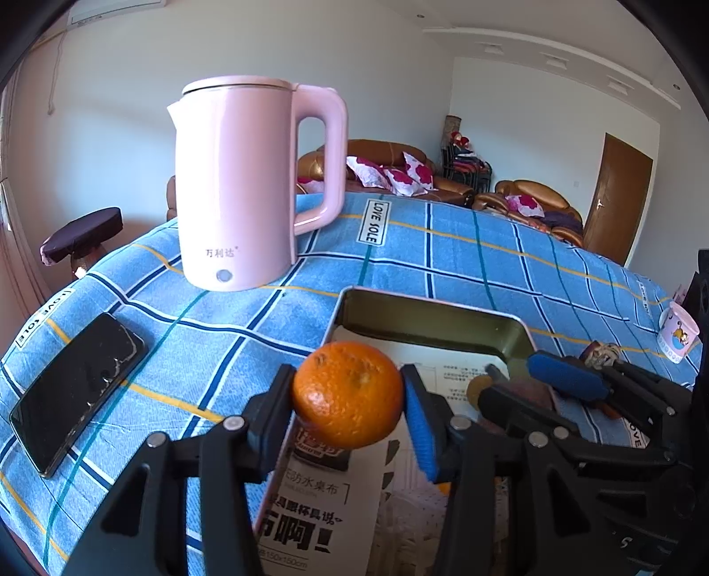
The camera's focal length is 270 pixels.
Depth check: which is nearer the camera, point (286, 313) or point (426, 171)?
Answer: point (286, 313)
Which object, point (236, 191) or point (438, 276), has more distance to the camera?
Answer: point (438, 276)
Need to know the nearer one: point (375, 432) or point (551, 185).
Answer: point (375, 432)
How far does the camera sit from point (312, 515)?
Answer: 105 millimetres
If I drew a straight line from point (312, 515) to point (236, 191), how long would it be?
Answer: 254 millimetres
